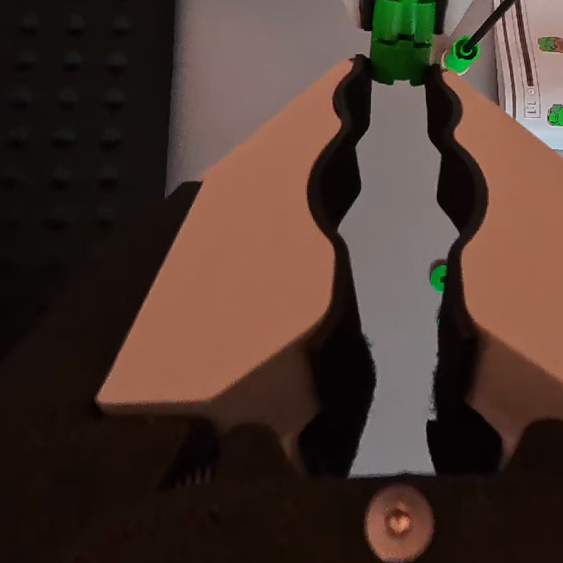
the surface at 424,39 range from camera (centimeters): 13
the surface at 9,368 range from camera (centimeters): 8
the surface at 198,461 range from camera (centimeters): 7
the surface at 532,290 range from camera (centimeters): 7
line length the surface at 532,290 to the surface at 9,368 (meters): 0.06
